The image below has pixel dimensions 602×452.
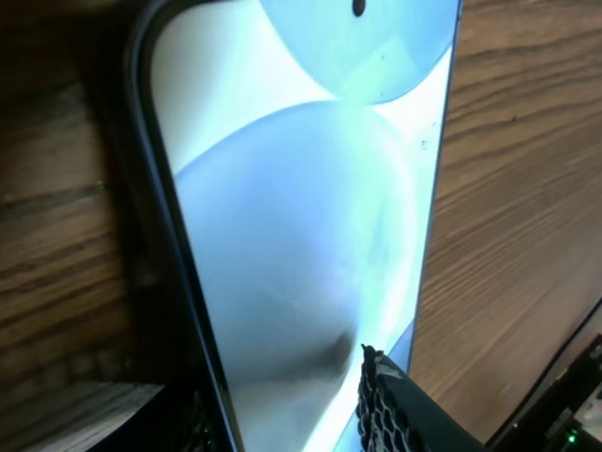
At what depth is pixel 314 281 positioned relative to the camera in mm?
94

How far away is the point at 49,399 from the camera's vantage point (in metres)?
0.073

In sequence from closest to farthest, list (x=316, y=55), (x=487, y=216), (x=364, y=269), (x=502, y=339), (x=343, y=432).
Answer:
(x=316, y=55) < (x=364, y=269) < (x=343, y=432) < (x=487, y=216) < (x=502, y=339)

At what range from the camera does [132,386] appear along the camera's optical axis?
3.27 inches

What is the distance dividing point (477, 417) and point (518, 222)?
174 mm

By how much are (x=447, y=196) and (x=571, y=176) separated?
102 millimetres

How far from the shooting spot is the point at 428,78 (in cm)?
9.3

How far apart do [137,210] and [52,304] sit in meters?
0.021

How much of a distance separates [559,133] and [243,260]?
0.147m

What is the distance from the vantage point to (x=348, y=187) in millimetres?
90

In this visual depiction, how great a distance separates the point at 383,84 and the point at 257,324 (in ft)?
0.187

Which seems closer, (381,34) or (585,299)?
(381,34)

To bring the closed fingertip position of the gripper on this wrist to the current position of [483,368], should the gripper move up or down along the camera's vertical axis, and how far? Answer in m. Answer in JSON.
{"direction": "down", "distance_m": 0.049}

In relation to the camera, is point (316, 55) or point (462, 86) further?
point (462, 86)

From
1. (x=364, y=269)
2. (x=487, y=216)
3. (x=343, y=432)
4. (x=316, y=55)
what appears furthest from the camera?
(x=487, y=216)

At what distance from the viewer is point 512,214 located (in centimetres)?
16.7

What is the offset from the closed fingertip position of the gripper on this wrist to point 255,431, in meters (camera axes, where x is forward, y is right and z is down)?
(0.009, -0.009, 0.019)

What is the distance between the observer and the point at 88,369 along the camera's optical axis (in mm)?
75

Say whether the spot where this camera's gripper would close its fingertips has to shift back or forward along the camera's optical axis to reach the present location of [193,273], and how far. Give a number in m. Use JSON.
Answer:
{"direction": "back", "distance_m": 0.022}

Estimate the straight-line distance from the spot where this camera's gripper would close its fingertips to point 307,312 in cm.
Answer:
1.4

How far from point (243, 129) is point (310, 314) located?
0.049m

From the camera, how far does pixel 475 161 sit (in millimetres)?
130

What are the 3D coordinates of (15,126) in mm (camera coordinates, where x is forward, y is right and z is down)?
(53, -38, -13)

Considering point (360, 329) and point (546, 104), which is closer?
point (360, 329)

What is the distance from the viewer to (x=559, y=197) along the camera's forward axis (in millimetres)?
193

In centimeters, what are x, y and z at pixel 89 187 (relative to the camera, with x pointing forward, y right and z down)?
(6.2, -3.3, -0.6)

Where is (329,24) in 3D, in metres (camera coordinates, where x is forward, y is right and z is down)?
(0.069, 0.005, -0.034)
